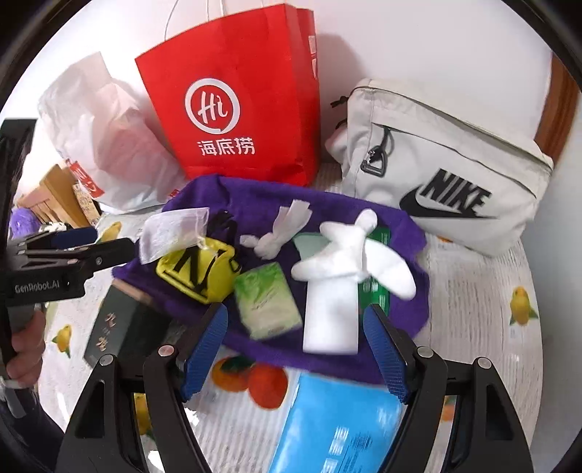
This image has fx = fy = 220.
Of the two, the white glove at (x=338, y=269) and the purple towel at (x=327, y=203), which is closest to the camera?
The white glove

Of the two, the surface at (x=321, y=77) and the fruit-print desk at (x=473, y=327), which is closest to the camera?
The fruit-print desk at (x=473, y=327)

Of the two, the surface at (x=479, y=177) and the surface at (x=135, y=106), which is closest to the camera?
The surface at (x=479, y=177)

Of the two, the surface at (x=212, y=188) and the surface at (x=379, y=107), which is closest to the camera?
The surface at (x=379, y=107)

Of the two, the surface at (x=405, y=74) and the surface at (x=226, y=412), which is closest to the camera?
The surface at (x=226, y=412)

How far do you reckon the fruit-print desk at (x=473, y=327) is from the white glove at (x=338, y=269)?
195 millimetres

